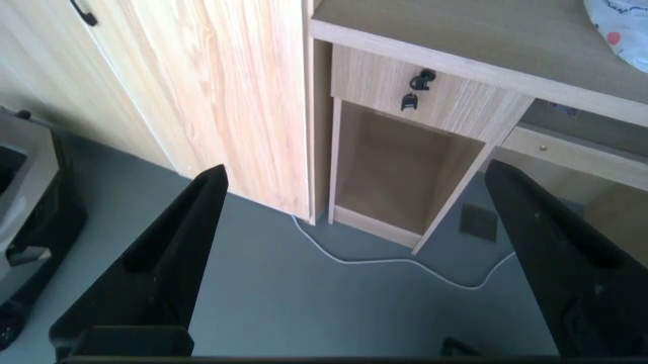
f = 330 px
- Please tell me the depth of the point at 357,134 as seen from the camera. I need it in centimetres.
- 92.0 cm
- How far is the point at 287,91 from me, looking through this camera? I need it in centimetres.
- 56.0 cm
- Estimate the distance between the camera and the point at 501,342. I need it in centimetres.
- 90.1 cm
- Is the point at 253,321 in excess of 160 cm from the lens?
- nope
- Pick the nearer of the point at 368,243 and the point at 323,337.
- the point at 323,337
